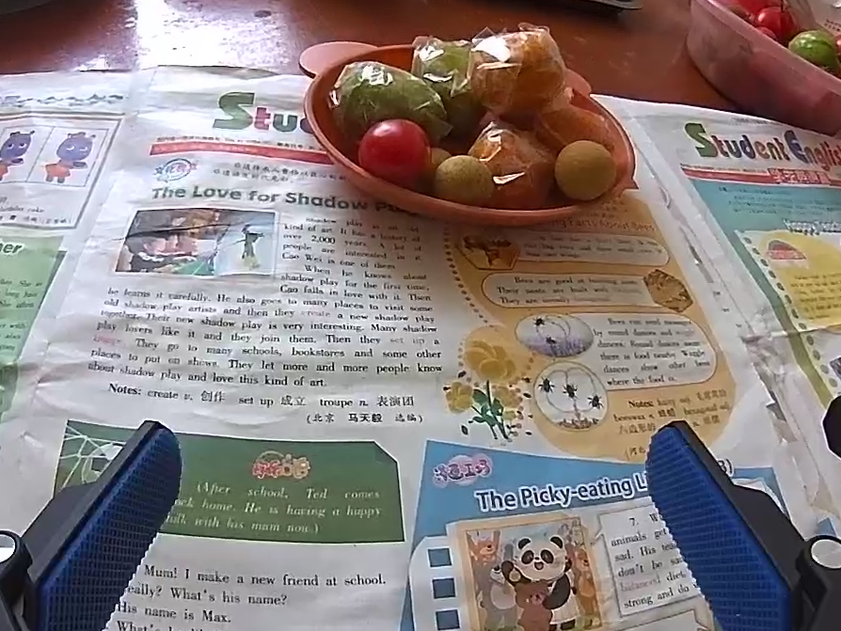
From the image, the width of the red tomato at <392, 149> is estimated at 2.5 cm.
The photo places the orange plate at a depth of 21.4 cm.
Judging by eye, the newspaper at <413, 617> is 13.7 cm from the camera.
